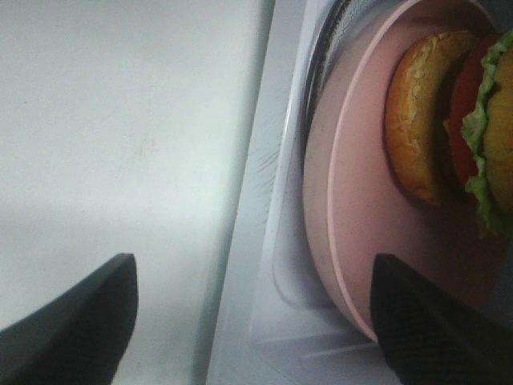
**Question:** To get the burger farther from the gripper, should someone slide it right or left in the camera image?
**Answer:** right

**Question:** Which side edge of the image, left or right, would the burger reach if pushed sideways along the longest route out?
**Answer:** left

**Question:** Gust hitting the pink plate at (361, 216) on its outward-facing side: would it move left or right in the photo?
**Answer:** left

